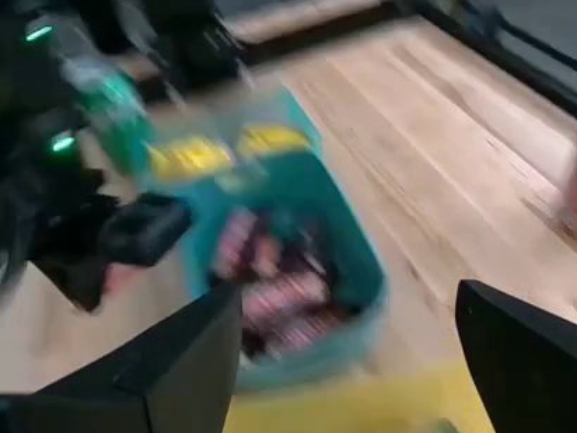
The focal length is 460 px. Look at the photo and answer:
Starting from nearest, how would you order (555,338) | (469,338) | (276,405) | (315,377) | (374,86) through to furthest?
(555,338) < (469,338) < (276,405) < (315,377) < (374,86)

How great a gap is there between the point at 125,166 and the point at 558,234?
47.4 cm

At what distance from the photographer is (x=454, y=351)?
13.93 inches

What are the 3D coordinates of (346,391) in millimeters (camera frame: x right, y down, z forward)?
(38, 113, 289)

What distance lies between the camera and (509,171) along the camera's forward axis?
0.48 metres

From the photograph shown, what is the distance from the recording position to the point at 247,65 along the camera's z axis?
69.8cm

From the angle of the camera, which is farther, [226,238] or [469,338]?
[226,238]

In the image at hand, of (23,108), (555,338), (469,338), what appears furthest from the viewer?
(23,108)

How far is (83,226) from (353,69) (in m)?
0.48

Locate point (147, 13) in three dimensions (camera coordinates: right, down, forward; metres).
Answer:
(-0.183, -0.266, 0.605)

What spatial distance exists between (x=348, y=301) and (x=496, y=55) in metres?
0.46

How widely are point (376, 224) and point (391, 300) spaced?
9.0 centimetres

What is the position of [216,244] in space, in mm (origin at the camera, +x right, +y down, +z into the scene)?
(-69, 27, 444)

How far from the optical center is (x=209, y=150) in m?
0.51

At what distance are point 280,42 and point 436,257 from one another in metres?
0.48

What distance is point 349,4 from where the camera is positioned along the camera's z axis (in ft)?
2.64

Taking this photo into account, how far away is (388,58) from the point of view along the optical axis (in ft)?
2.20

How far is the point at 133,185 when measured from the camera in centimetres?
55.5

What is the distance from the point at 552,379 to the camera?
0.221 feet

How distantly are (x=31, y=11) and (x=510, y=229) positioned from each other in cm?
40.8

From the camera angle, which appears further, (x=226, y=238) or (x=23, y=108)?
(x=226, y=238)

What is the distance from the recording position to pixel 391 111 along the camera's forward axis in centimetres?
58.1

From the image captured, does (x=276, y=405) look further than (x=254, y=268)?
No
